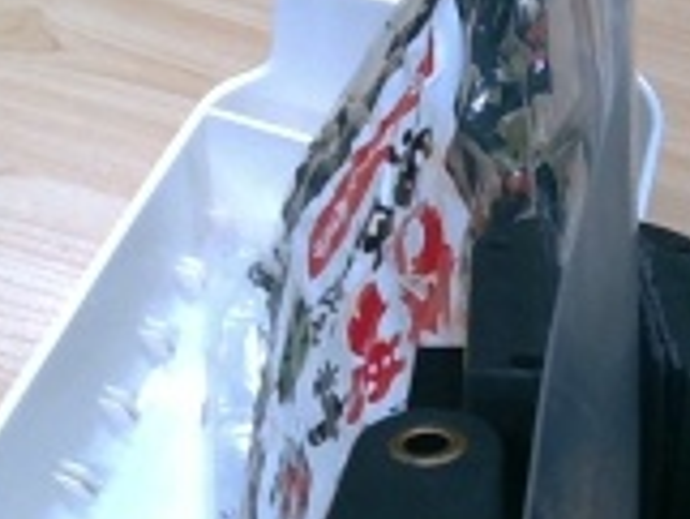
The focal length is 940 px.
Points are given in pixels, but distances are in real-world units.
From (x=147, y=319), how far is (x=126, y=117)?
0.105 metres

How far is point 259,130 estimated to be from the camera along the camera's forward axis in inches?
11.32

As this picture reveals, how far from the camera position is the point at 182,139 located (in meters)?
0.299

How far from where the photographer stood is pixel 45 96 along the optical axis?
15.08 inches

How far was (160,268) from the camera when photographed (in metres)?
0.304

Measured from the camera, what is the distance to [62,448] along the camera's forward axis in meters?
0.278

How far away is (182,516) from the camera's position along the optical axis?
0.938 ft

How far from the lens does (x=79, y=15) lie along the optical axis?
0.409m

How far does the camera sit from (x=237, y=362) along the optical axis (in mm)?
312

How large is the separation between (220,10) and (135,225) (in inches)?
6.12

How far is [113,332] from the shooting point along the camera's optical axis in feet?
0.950

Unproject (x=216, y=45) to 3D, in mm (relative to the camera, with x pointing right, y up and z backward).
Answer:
(-51, 88, -397)

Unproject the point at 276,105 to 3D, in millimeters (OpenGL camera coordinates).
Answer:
(-21, 51, -314)

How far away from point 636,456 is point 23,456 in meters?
0.215

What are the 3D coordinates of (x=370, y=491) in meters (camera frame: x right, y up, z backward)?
(0.002, -0.016, -0.067)
